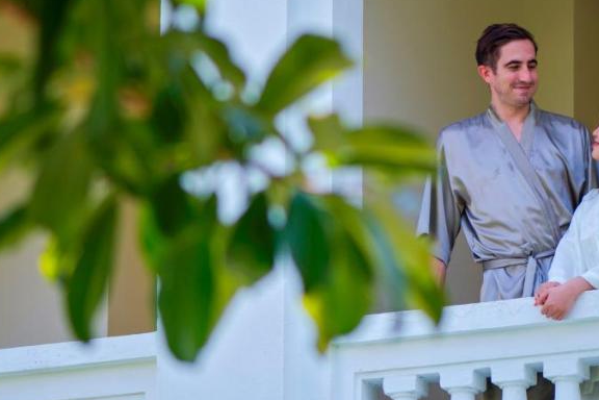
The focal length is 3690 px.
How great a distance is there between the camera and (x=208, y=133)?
4.52 m

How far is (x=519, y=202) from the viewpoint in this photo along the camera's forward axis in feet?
46.0

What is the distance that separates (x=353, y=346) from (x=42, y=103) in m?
8.93

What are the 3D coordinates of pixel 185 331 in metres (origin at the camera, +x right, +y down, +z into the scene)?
(-0.14, 0.16, 4.43)

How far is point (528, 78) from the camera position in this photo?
1402 centimetres

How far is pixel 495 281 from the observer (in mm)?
13933

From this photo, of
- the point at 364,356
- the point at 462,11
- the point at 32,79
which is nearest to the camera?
the point at 32,79

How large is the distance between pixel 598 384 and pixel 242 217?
28.2 ft

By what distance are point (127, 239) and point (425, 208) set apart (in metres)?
6.80

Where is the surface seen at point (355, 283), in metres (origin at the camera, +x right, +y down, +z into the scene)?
(0.07, 0.10, 4.44)

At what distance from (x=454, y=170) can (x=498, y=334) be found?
4.92ft

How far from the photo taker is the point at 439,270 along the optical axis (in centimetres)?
1383

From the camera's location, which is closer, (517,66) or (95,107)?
(95,107)

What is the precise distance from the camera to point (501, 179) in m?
14.1

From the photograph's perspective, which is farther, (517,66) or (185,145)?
(517,66)

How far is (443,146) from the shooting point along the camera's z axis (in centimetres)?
1439

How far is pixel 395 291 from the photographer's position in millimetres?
4326

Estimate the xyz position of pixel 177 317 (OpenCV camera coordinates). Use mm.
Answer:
(-147, 141, 4455)

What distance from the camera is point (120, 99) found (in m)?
4.38

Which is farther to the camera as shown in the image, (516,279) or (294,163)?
(516,279)

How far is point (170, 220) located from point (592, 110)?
46.0ft

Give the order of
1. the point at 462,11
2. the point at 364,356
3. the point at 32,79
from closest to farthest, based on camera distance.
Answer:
the point at 32,79
the point at 364,356
the point at 462,11

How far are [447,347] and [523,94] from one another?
4.71 ft
